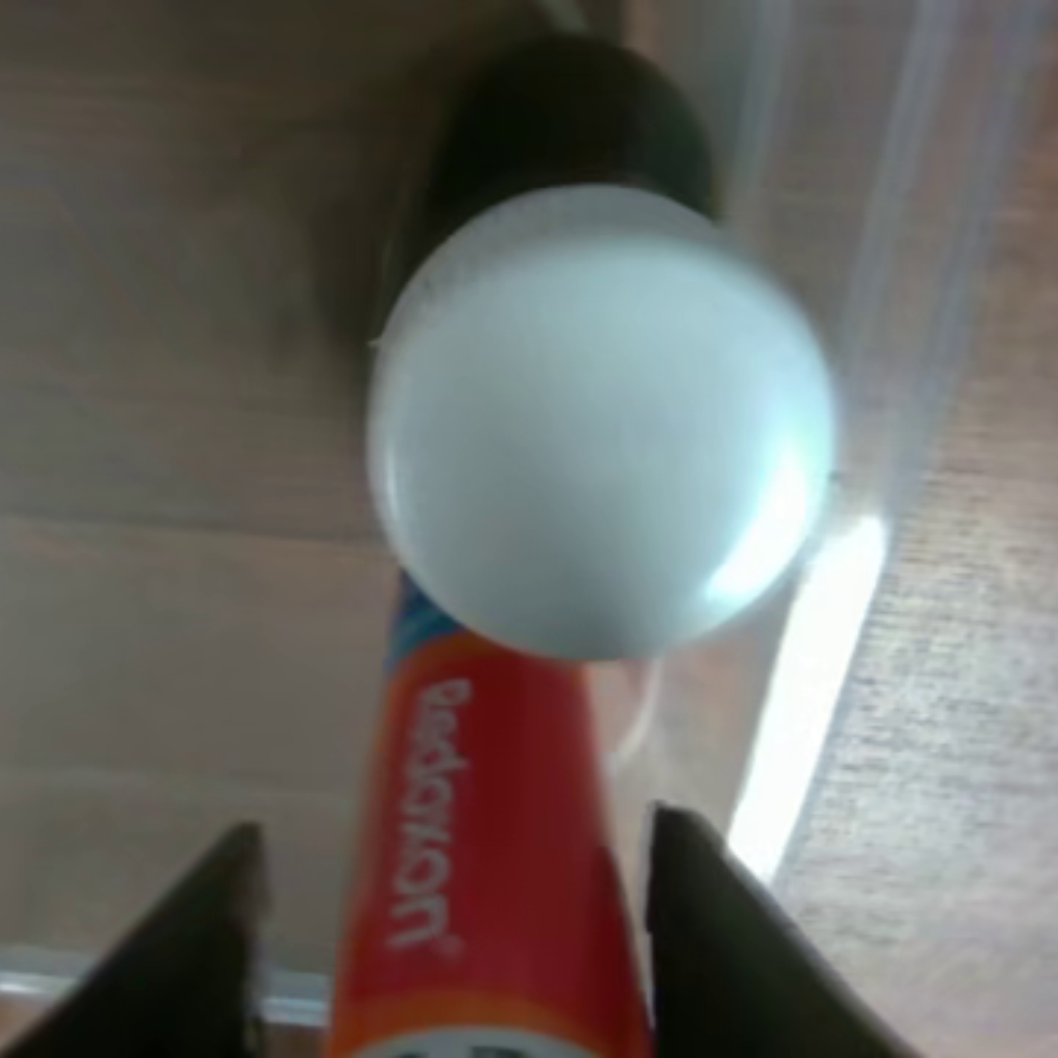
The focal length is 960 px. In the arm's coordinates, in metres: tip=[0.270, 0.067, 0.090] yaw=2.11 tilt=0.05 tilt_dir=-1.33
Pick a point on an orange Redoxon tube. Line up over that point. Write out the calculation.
Orange Redoxon tube: pixel (483, 959)
Going straight down, the gripper lands at: (448, 497)
Gap right in the picture ≈ 0.006 m
Gap up in the picture ≈ 0.013 m (measured parallel to the ground, though from here the point appears below the landing spot)
Picture right, in the arm's axes = (cos(yaw), sin(yaw)) = (cos(2.11), sin(2.11)) = (-0.513, 0.858)
Picture up, in the arm's axes = (-sin(yaw), cos(yaw)) = (-0.858, -0.513)
Move = gap right · picture right + gap up · picture up = 0.006 · (-0.513, 0.858) + 0.013 · (-0.858, -0.513) = (-0.014, -0.002) m
Goal = tip + move = (0.270, 0.067) + (-0.014, -0.002) = (0.256, 0.065) m
Distance to move = √((-0.014)² + (-0.002)²) = 0.014 m
Lined up before moving (within 0.02 m)? 0.014 < 0.02, so yes
